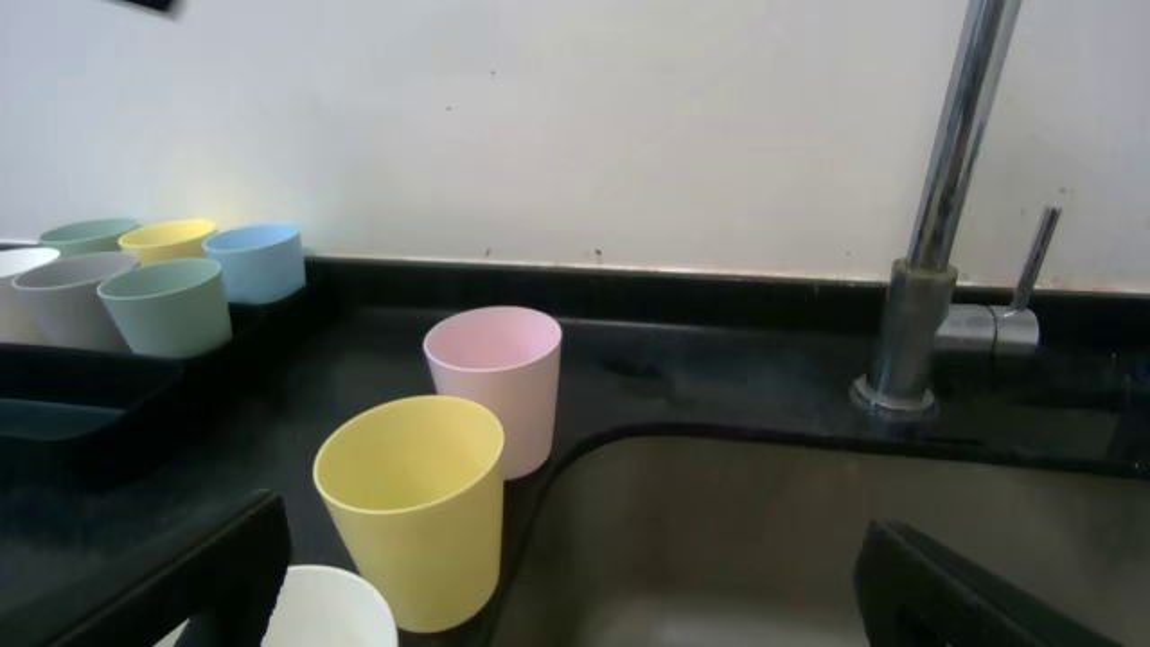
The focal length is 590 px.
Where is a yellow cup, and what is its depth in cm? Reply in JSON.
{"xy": [408, 475], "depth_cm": 28.1}
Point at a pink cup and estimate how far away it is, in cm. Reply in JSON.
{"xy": [493, 344], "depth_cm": 37.2}
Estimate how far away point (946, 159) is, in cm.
34.0
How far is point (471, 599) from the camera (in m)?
0.262
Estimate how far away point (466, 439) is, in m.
0.274
